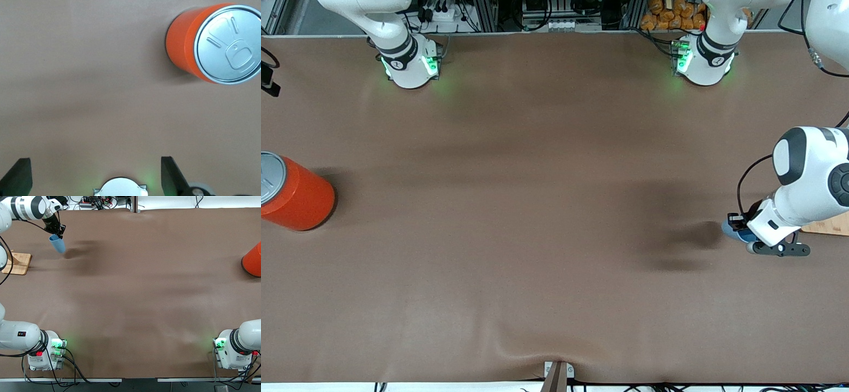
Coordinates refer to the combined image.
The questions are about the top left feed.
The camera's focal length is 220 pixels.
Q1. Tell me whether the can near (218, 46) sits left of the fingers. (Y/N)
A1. N

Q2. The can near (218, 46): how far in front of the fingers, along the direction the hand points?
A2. The can near (218, 46) is 29.8 cm ahead.

